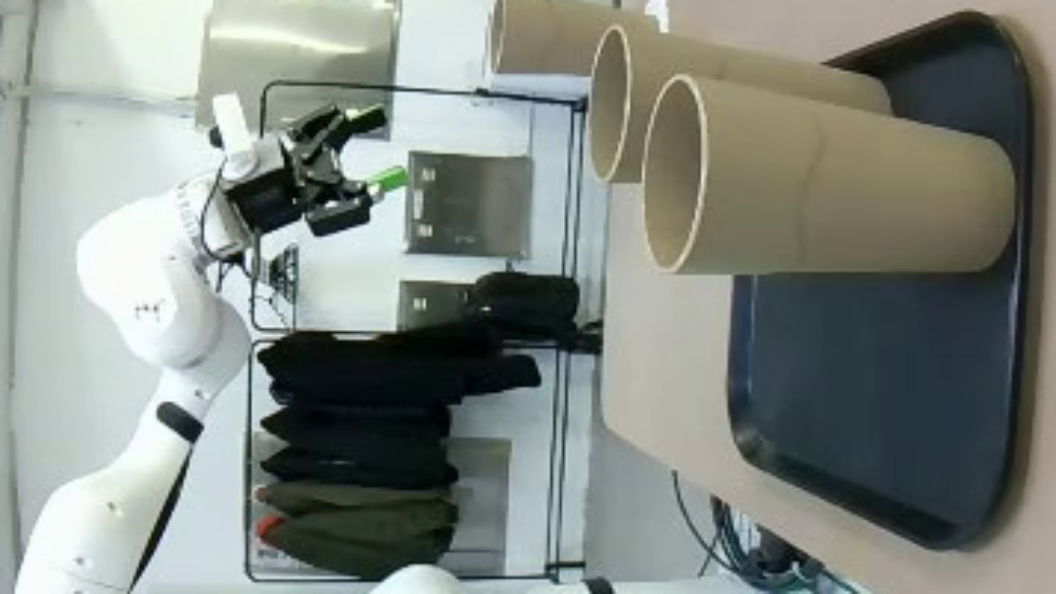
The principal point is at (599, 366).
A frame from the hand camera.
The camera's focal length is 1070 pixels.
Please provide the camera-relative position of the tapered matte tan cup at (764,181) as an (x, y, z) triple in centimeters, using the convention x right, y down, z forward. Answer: (6.2, -8.0, 42.0)
